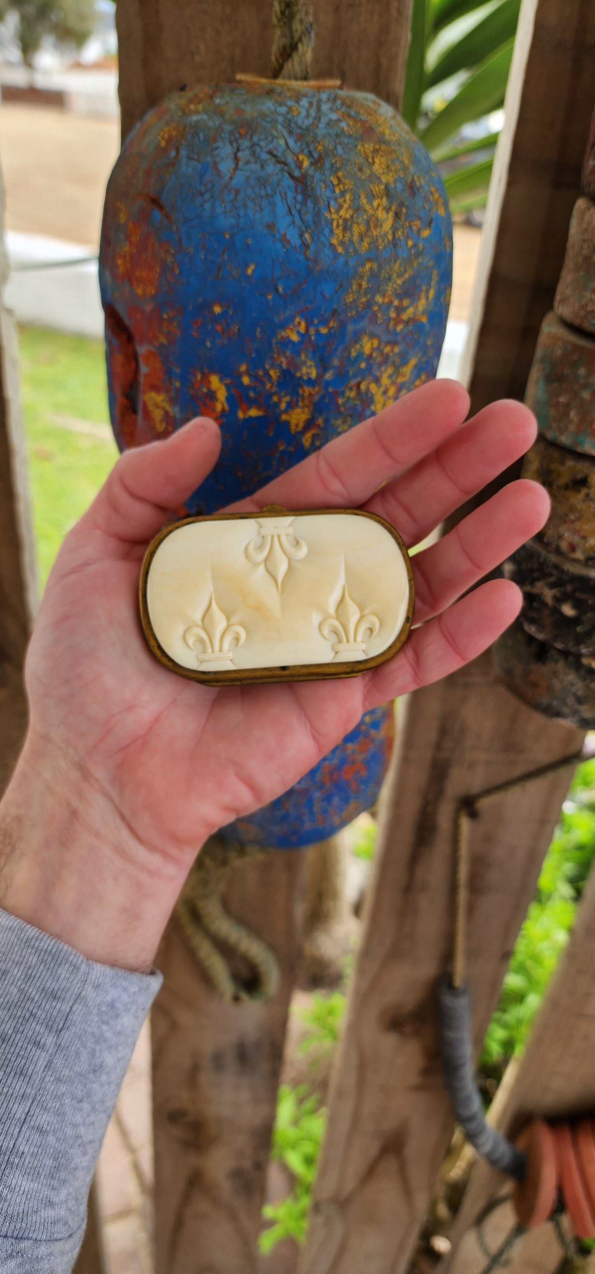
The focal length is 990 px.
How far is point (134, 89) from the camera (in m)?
0.32
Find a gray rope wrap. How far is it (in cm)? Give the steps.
Position in the image: (467, 1082)
Opposite edges: (441, 980), (500, 1171)
Size in the image = √((500 − 441)² + (1171 − 980)²) = 200 px
Physical size ≈ 9.3 cm
Depth = focal length × physical size / size in the image = 990 × 9.3 / 200 = 46.0 cm
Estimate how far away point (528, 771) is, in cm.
41.4
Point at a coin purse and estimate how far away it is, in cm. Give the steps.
Position in the image: (275, 596)
Opposite edges: (140, 604), (410, 589)
Size in the image = √((410 − 140)² + (604 − 589)²) = 270 px
Physical size ≈ 8.1 cm
Depth = focal length × physical size / size in the image = 990 × 8.1 / 270 = 29.7 cm
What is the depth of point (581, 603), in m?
0.31
